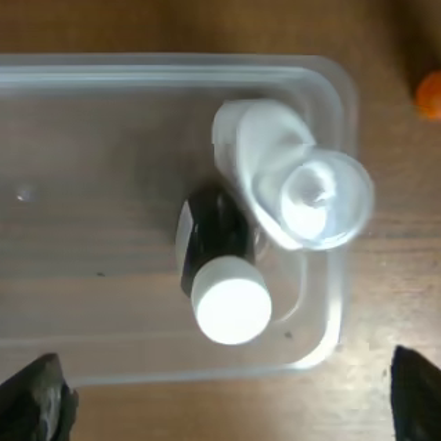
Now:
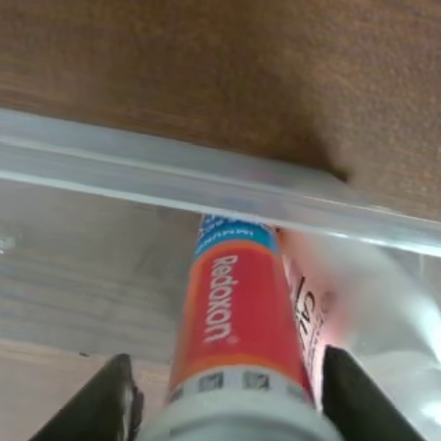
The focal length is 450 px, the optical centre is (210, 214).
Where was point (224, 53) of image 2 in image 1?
[160, 18]
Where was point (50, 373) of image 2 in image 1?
[79, 298]
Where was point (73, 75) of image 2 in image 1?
[57, 55]
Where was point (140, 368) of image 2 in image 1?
[148, 278]
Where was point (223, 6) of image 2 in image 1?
out of view
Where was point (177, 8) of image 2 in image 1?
out of view
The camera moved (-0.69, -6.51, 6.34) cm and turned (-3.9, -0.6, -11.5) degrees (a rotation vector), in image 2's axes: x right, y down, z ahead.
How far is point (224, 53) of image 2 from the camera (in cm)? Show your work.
Same point in image 1: (160, 18)
Lens distortion: small
Without the rotation = (160, 18) rotated by (3.9, 0.6, 11.5) degrees = (208, -25)
Shift in y = -25 - 53 = -78 px
Pixels from centre = -25 - 214 = -239 px
Depth = (focal length × move down - pixels from centre × move ahead) / shift = (450 × (-6.51) - (-239) × 6.34) / (-78) = (-2929.5 - (-1515.26)) / (-78) = -1414.24 / (-78) = 18.1 cm
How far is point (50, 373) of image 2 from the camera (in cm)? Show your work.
Same point in image 1: (79, 298)
Lens distortion: small
Without the rotation = (79, 298) rotated by (3.9, 0.6, 11.5) degrees = (74, 240)
Shift in y = 240 - 373 = -133 px
Pixels from centre = 240 - 214 = 26 px
Depth = (focal length × move down - pixels from centre × move ahead) / shift = (450 × (-6.51) - 26 × 6.34) / (-133) = (-2929.5 - 164.84) / (-133) = -3094.34 / (-133) = 23.3 cm
